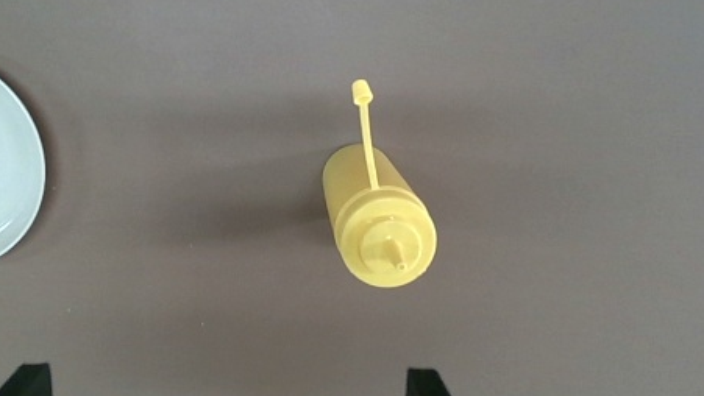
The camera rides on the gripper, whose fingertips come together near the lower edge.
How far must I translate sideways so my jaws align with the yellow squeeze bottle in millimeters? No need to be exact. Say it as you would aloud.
Eighty millimetres to the right.
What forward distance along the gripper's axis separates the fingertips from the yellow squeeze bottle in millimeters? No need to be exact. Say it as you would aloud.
Two hundred ten millimetres.
